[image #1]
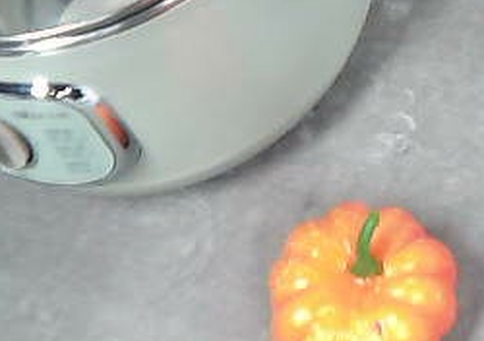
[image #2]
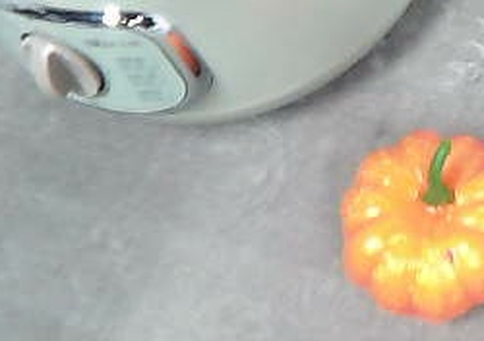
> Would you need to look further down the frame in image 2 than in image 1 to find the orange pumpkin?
no
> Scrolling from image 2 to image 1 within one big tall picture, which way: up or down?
up
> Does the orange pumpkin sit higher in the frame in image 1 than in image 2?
no
